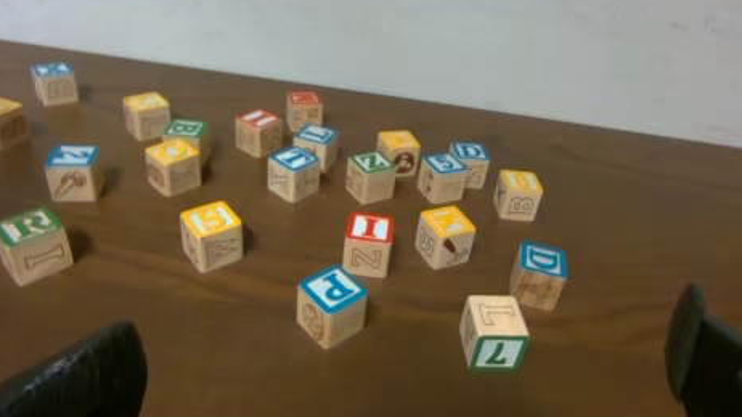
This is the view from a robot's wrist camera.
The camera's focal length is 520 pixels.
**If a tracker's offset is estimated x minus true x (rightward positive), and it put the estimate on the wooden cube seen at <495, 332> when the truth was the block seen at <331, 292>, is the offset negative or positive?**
positive

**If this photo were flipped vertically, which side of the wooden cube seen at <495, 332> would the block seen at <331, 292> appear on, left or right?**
left

